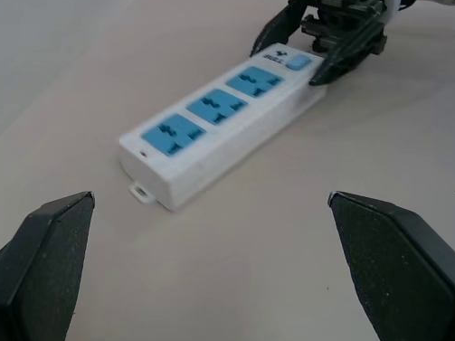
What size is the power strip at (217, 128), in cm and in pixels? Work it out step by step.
Physical size ~ 17.7 cm
Endpoints: (135, 181), (319, 65)
Size in the image = sqrt((319 - 135)**2 + (181 - 65)**2) = 218 px
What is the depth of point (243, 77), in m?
0.295
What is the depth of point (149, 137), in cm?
25.8
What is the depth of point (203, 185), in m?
0.253
